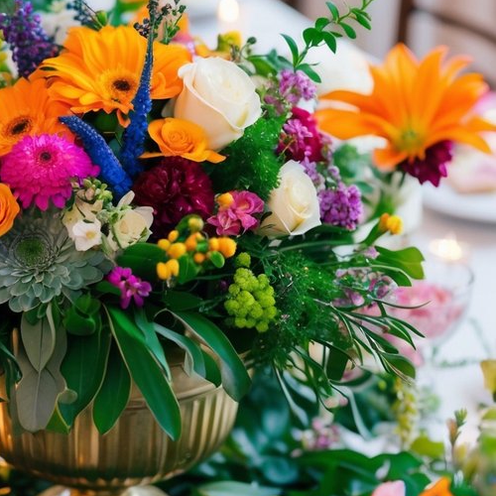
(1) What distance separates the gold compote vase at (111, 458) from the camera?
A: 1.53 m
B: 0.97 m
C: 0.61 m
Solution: A
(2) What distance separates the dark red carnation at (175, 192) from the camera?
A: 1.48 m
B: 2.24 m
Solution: A
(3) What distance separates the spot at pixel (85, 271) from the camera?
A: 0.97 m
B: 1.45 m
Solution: B
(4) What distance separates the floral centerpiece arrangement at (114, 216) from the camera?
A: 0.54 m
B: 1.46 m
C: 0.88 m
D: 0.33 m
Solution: B
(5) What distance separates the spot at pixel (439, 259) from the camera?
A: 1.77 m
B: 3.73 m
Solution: A
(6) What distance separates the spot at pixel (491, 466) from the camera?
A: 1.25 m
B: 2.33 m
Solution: A
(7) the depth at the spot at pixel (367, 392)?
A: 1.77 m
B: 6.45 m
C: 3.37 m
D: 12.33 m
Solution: A
